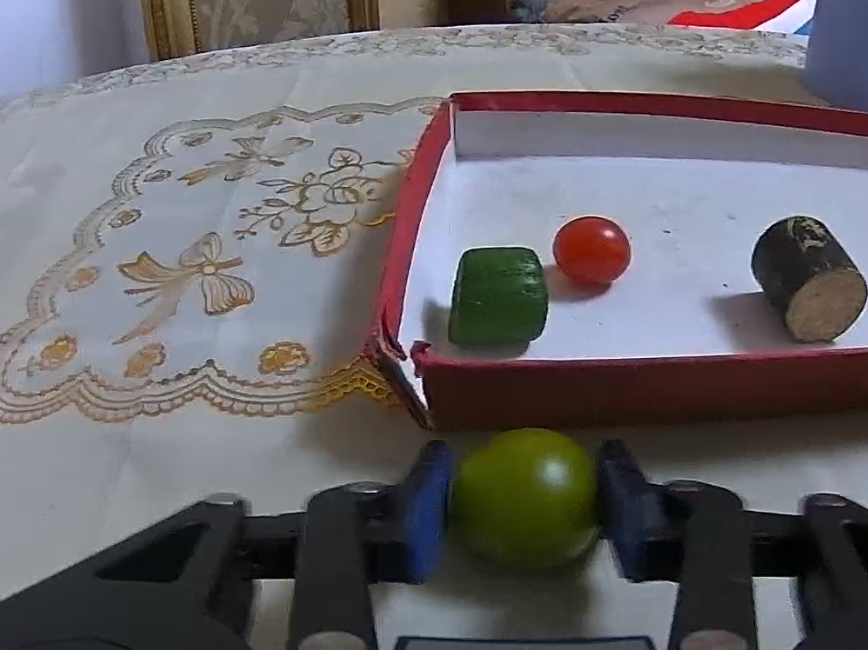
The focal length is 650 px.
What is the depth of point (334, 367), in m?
0.20
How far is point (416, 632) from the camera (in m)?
0.13
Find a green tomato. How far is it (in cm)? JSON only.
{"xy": [525, 500], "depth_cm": 12.8}
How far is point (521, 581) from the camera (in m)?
0.14
